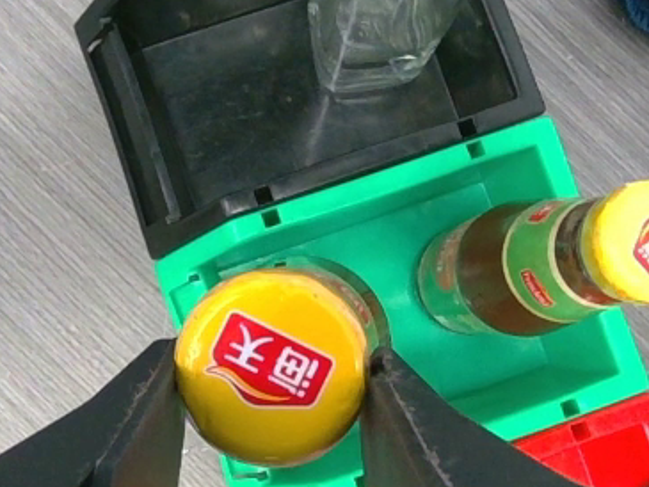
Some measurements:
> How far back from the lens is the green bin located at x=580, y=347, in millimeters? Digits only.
347
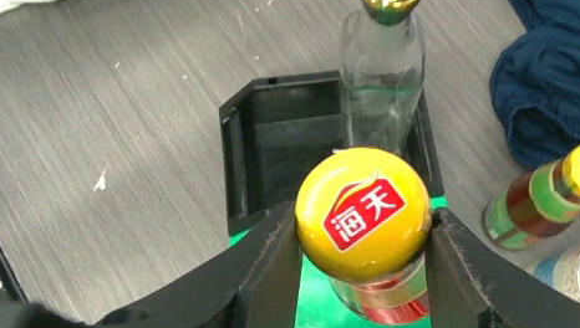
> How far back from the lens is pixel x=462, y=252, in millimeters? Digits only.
100
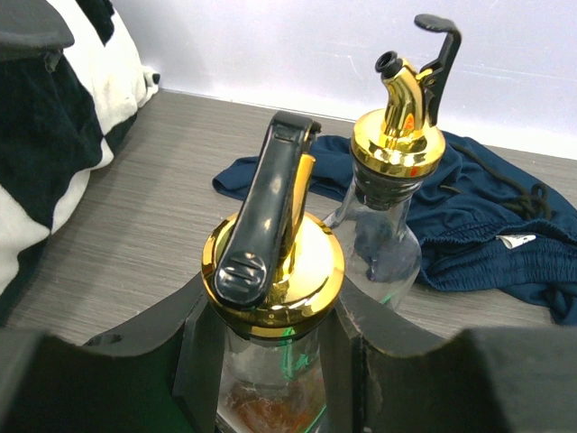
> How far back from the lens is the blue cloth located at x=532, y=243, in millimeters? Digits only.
402
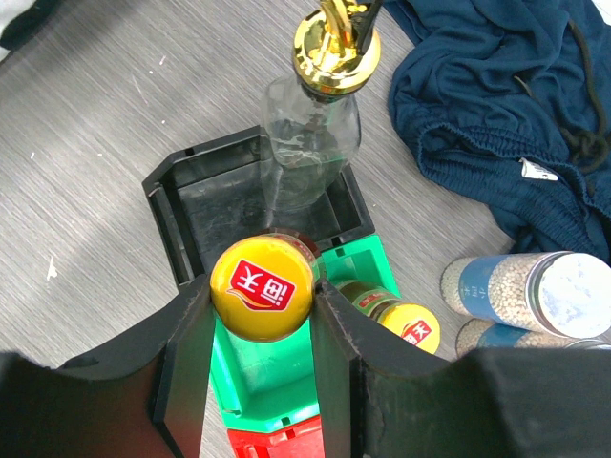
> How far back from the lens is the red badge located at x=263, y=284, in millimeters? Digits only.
125
